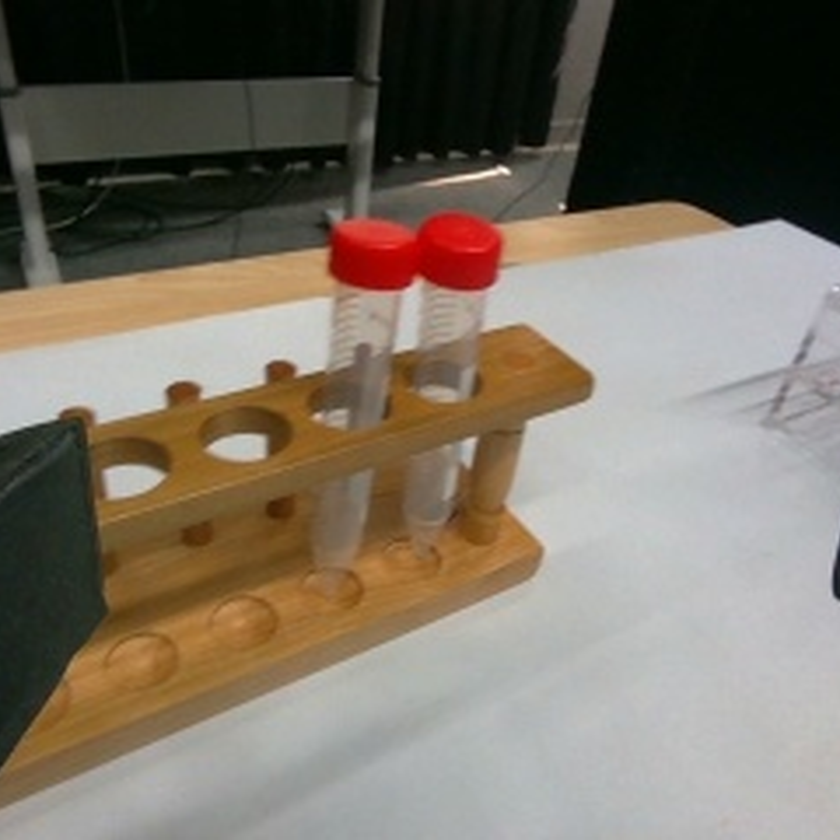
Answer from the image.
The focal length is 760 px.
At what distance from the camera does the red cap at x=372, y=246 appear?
The depth is 17.2 cm.

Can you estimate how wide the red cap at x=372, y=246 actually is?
Roughly 2.0 cm.

